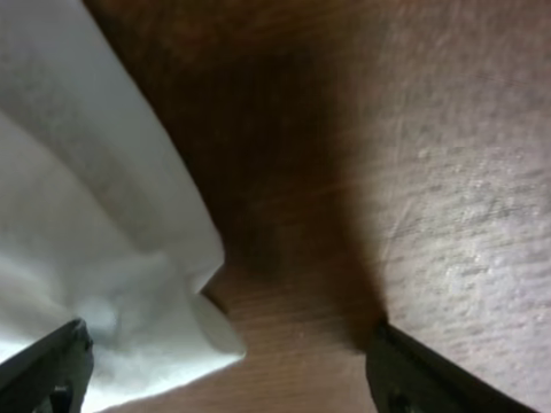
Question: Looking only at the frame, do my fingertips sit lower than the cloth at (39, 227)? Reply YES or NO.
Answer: YES.

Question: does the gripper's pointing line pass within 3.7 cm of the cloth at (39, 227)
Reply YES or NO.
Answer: NO.

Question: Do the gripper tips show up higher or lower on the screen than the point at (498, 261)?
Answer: Lower.

